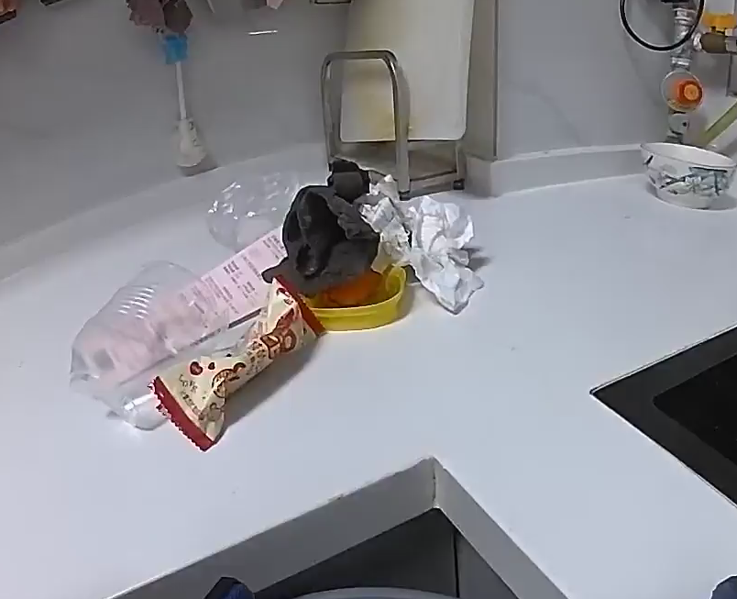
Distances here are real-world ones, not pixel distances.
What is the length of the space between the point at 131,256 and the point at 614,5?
2.036 ft

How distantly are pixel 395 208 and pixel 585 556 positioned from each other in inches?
10.75

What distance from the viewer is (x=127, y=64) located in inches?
24.75

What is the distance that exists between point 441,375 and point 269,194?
0.221 metres

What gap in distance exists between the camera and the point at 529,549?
0.198 metres

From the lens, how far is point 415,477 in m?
0.255

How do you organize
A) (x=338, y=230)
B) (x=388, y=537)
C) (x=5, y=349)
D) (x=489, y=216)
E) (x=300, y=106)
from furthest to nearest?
(x=300, y=106)
(x=489, y=216)
(x=5, y=349)
(x=338, y=230)
(x=388, y=537)

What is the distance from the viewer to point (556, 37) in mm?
574

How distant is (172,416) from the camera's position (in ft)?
0.913

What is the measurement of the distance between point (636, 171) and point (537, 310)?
44.1 centimetres

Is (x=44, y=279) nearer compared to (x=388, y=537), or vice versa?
(x=388, y=537)

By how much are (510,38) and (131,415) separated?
509 millimetres

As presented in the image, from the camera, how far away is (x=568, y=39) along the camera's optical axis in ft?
1.903

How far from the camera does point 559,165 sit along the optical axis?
0.634 meters

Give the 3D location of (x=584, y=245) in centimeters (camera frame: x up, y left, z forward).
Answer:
(5.3, -18.5, 47.0)

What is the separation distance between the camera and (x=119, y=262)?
0.576 m

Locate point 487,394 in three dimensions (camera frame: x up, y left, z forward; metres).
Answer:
(-0.050, -0.063, 0.291)

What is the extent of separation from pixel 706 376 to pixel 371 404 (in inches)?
7.86

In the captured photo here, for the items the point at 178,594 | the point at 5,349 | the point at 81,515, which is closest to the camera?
the point at 178,594

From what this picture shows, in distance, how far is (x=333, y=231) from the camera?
0.364 m

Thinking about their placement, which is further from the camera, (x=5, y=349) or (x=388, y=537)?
(x=5, y=349)

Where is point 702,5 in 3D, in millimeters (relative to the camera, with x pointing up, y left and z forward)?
(410, -385, 563)

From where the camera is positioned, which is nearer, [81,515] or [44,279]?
[81,515]
